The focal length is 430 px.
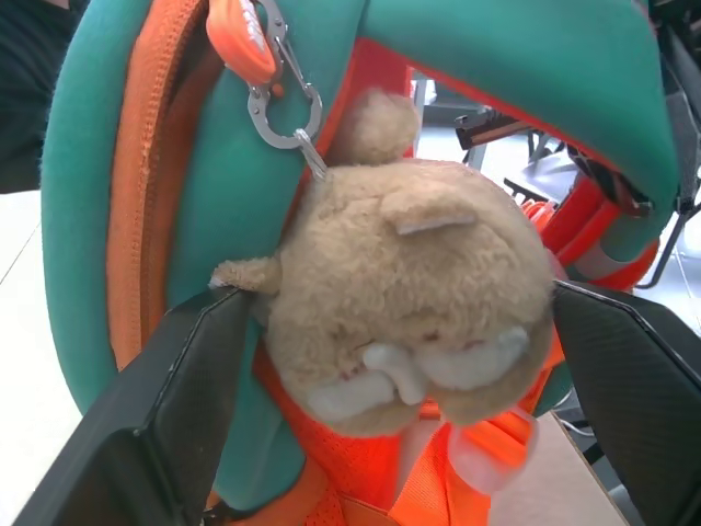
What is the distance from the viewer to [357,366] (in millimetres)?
98

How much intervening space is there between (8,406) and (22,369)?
2.8 centimetres

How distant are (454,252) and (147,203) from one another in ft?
0.196

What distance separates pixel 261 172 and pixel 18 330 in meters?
0.323

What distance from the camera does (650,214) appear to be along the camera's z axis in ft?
0.366

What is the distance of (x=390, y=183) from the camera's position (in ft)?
0.282

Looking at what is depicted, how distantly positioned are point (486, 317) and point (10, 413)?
30.2cm

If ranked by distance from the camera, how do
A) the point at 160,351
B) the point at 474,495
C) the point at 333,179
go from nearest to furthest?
the point at 160,351, the point at 333,179, the point at 474,495

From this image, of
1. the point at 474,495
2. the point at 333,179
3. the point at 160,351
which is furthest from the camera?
the point at 474,495

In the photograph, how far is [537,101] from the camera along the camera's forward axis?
0.299 ft

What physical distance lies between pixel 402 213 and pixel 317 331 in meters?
0.032

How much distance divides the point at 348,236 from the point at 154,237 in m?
0.040

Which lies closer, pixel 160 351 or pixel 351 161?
pixel 160 351

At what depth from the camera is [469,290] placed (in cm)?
8.4

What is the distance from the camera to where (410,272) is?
84 millimetres

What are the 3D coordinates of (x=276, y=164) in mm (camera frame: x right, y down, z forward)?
(-15, -20, 88)

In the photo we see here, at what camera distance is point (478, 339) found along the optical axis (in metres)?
0.088

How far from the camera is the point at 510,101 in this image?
93mm

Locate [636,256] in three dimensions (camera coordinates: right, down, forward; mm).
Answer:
(87, -2, 130)

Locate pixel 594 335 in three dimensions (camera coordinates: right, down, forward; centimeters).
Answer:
(4.7, 1.4, 8.2)

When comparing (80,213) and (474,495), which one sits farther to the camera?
(474,495)

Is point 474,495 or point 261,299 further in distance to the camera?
point 474,495

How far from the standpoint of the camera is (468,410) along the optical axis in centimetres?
10.2
